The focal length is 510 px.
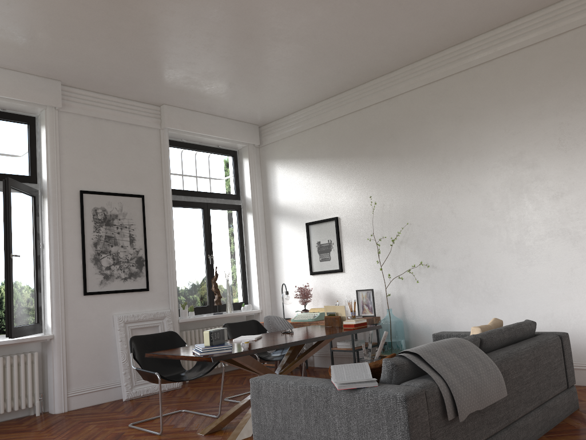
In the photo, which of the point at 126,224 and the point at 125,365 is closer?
the point at 125,365

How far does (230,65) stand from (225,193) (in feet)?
8.65

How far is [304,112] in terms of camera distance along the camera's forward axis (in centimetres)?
798

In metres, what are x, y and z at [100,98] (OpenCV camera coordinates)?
(-2.56, -1.76, 6.75)

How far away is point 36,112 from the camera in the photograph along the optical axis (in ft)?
20.8

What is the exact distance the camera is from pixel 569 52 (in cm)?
532

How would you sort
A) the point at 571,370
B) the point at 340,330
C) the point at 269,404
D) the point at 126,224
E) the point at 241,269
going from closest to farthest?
1. the point at 269,404
2. the point at 571,370
3. the point at 340,330
4. the point at 126,224
5. the point at 241,269

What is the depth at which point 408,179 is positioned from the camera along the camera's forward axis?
665 centimetres

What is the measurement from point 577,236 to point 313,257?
367cm

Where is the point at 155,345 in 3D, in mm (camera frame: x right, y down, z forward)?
(-1426, 1185, 5278)

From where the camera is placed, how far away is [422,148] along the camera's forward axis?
6.52 m

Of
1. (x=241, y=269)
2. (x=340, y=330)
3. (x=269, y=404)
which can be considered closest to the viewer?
(x=269, y=404)

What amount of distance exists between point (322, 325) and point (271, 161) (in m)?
3.16

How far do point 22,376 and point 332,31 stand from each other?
206 inches

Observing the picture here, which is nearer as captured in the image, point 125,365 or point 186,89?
point 125,365

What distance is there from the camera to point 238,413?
470 cm

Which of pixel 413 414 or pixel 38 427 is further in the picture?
pixel 38 427

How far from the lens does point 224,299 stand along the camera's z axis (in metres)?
8.13

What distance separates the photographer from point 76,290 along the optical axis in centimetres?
623

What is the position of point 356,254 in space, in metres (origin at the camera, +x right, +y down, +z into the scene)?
(0.91, 0.34, 7.23)

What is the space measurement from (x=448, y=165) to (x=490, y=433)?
379cm

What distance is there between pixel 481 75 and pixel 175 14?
3533mm

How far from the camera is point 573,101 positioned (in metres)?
5.28
